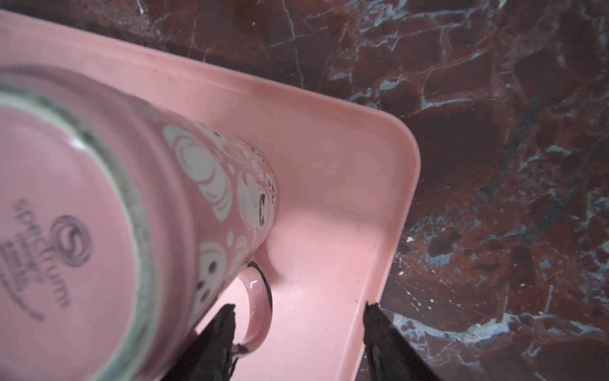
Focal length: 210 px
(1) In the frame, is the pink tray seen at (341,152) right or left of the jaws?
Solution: right
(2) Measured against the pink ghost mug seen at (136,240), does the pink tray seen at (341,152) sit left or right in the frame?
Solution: right
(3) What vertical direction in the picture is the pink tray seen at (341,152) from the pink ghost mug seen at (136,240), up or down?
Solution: up
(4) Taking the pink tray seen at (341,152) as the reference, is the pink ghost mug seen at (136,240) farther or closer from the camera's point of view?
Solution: closer
